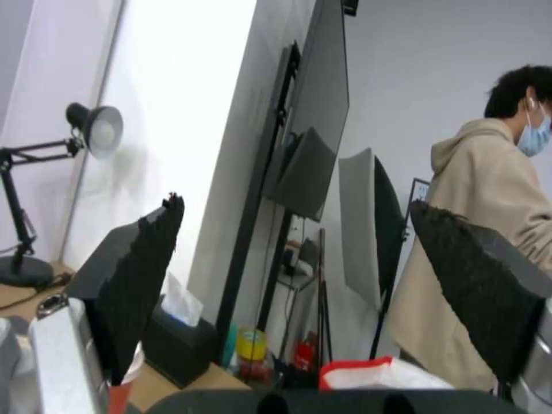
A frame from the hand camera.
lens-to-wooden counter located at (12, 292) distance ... 752 millimetres.
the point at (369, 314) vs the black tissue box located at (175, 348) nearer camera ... The black tissue box located at (175, 348).
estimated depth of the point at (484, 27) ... 2420 millimetres.
